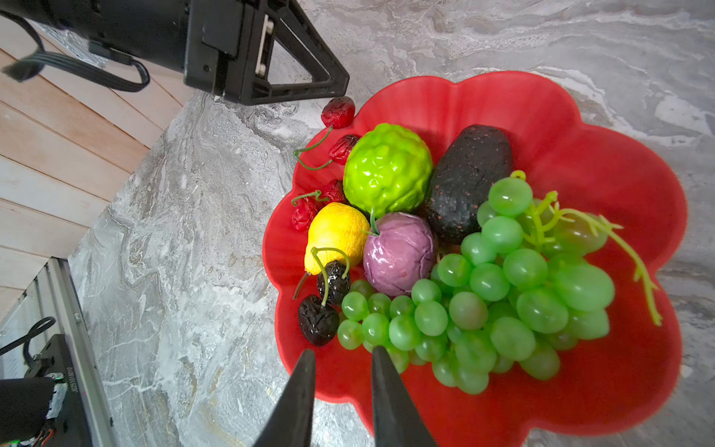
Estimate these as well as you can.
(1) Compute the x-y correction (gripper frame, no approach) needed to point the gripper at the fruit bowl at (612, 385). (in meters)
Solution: Aligning the claw with the fruit bowl at (612, 385) in the gripper's frame takes 0.122 meters to the right and 0.025 meters down.
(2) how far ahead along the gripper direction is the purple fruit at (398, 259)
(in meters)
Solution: Roughly 0.072 meters.
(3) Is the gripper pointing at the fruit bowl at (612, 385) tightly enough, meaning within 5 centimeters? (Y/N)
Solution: N
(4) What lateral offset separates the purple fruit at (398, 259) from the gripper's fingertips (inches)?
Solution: 1.5 inches to the right to line up with the purple fruit at (398, 259).
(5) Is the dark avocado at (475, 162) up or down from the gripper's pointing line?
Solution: To aim directly at the dark avocado at (475, 162), the end effector must shift, in its own frame, up.
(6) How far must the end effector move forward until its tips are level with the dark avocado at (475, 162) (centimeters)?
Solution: 10.2 centimeters or so.
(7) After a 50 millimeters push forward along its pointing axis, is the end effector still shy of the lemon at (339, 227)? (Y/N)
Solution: Y
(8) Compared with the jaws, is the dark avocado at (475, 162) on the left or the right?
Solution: right
